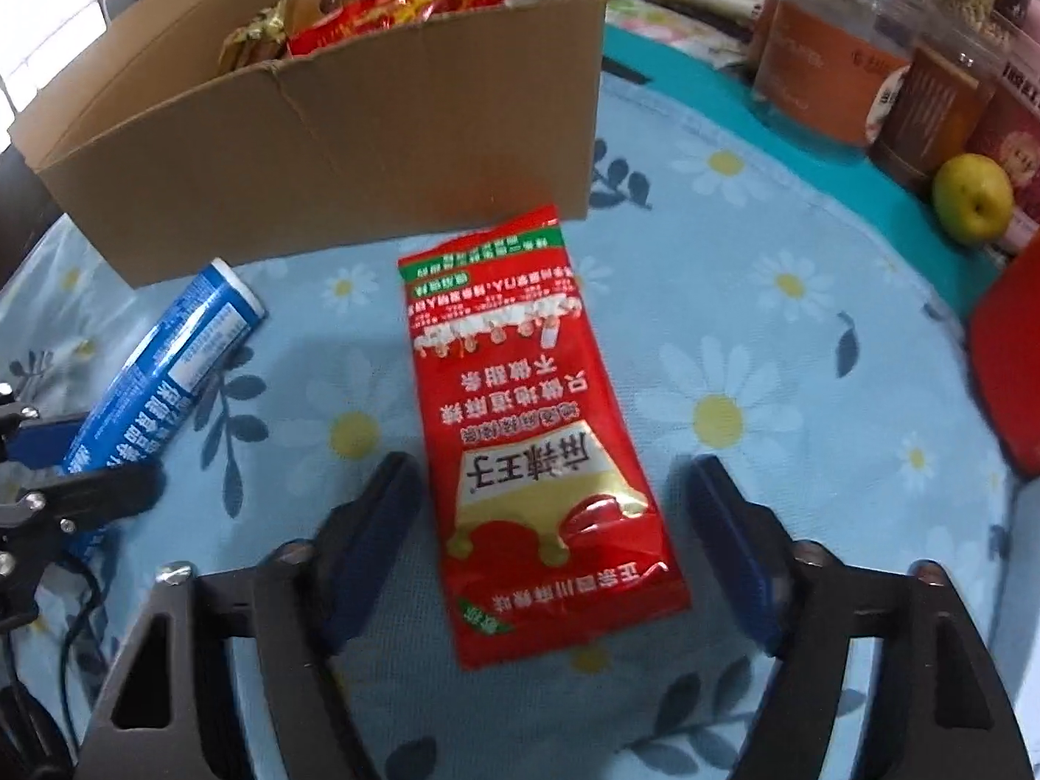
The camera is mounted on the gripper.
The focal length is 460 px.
What camera-frame translation would place the red snack bag at (556, 551) exactly where the box at (450, 122) is (left/right, up/down, forward/back)?
=> 3.1 centimeters left, 11.4 centimeters up, 1.7 centimeters forward
Would a 3 centimeters gap between the fingers be too small for the red snack bag at (556, 551)? (Y/N)
=> Y
